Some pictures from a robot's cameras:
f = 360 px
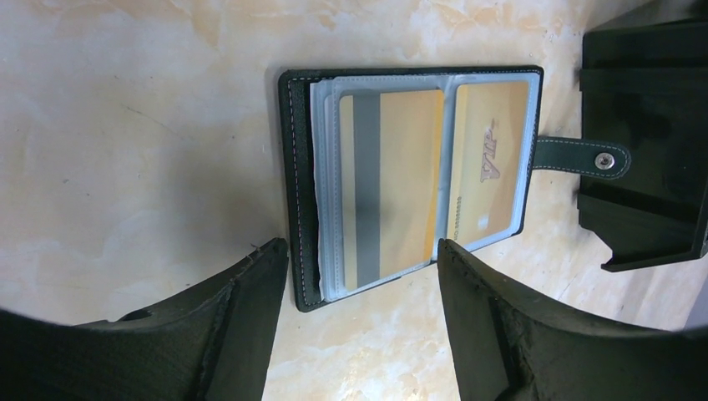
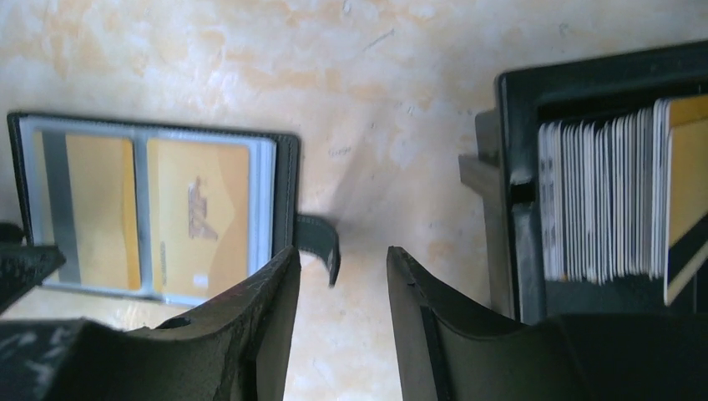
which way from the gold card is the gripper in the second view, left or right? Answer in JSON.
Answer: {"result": "right"}
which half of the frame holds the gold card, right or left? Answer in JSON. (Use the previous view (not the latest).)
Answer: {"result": "right"}
